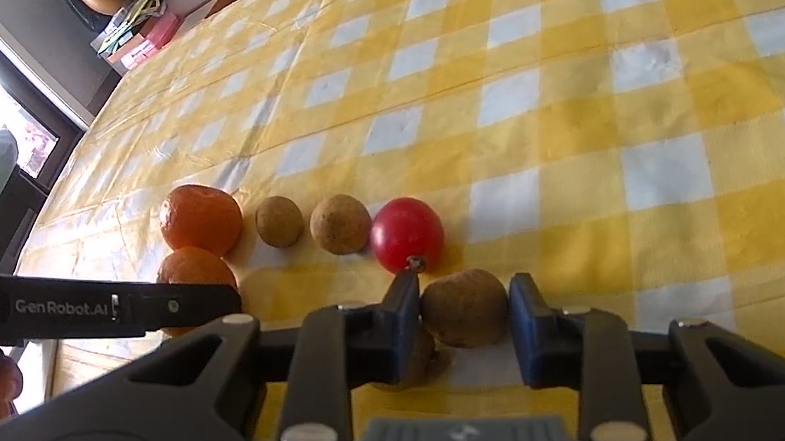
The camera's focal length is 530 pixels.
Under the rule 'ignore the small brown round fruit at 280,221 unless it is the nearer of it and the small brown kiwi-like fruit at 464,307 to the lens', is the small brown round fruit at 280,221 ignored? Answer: yes
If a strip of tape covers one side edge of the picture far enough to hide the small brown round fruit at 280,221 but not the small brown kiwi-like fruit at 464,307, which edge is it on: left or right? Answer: left
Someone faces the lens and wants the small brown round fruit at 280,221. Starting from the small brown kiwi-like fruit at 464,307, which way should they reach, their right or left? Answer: right
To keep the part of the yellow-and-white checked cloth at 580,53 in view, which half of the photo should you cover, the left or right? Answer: left
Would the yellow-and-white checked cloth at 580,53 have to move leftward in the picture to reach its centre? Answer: yes
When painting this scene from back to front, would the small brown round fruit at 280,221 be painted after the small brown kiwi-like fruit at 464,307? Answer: no
